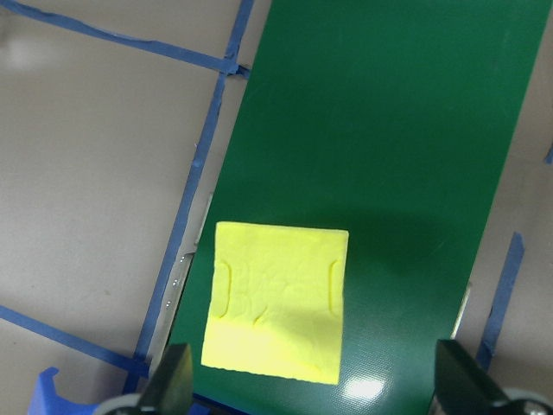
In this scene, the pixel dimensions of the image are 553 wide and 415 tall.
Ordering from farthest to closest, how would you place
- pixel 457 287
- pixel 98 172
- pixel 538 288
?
pixel 98 172
pixel 538 288
pixel 457 287

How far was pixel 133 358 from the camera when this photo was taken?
31.1 cm

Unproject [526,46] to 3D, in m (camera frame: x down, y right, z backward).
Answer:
(-0.090, 0.137, -0.222)

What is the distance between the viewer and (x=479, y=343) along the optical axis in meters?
0.276

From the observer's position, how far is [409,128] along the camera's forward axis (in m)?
0.231

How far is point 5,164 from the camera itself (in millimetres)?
315

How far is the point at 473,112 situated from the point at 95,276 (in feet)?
0.939

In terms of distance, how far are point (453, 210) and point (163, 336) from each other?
0.226m

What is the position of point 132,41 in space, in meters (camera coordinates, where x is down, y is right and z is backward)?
(-0.130, -0.115, -0.311)

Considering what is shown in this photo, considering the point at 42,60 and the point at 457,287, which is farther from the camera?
the point at 42,60

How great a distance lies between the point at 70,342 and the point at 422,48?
329 millimetres

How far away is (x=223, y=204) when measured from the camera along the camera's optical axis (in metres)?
0.246

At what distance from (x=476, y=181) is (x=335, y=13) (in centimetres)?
12.8

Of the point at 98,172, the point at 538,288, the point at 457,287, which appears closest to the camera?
the point at 457,287

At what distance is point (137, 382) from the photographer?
12.24 inches

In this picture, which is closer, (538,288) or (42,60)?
(538,288)

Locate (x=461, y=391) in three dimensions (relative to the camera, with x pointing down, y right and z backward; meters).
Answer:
(0.055, 0.054, -0.120)

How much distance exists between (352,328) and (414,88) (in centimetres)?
14.4

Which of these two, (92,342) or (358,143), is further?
(92,342)

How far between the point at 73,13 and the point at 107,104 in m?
0.082

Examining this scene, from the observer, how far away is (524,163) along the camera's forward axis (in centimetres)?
27.2

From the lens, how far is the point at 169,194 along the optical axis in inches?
12.06

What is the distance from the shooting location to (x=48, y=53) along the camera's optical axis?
319 mm
